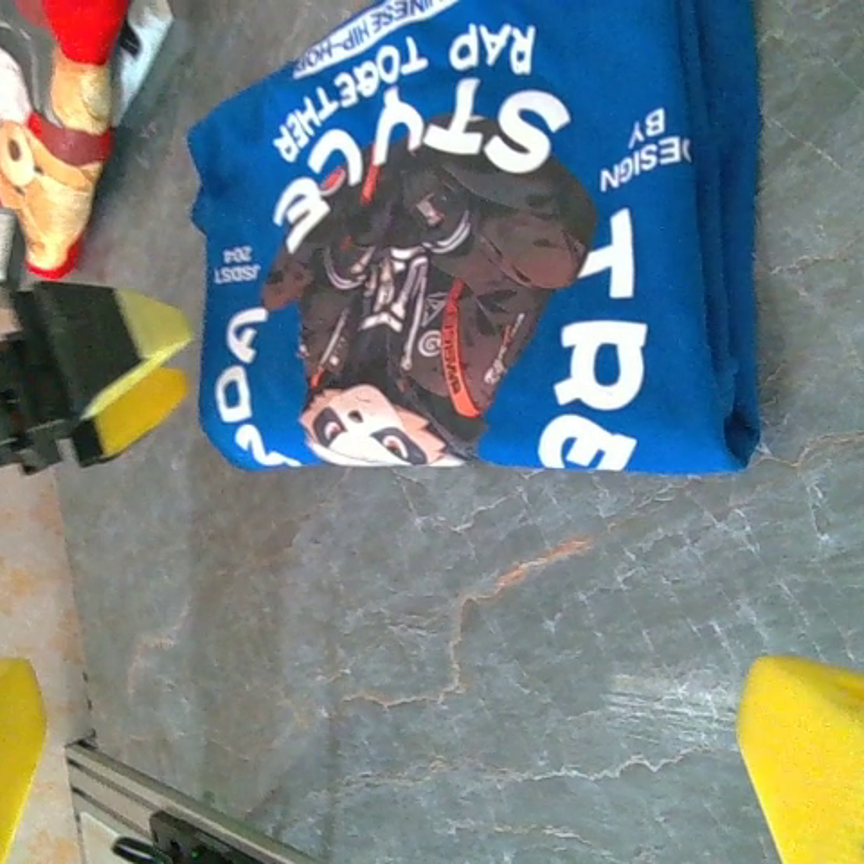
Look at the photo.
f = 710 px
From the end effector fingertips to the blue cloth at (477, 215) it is 20.3 centimetres.
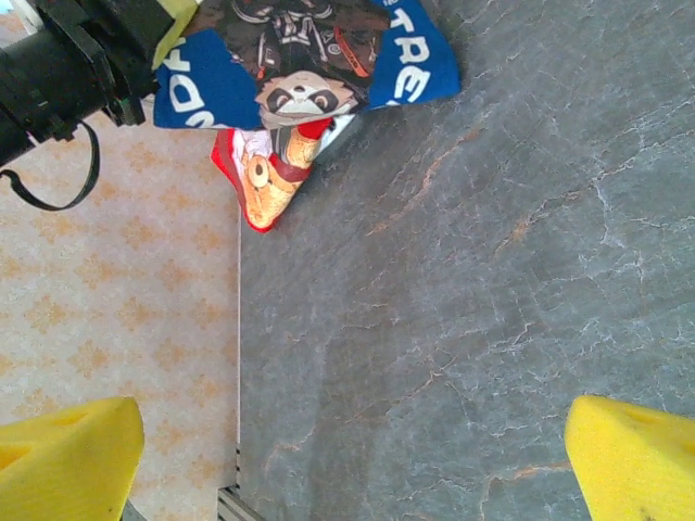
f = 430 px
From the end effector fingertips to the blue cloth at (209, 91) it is 31.0 centimetres.
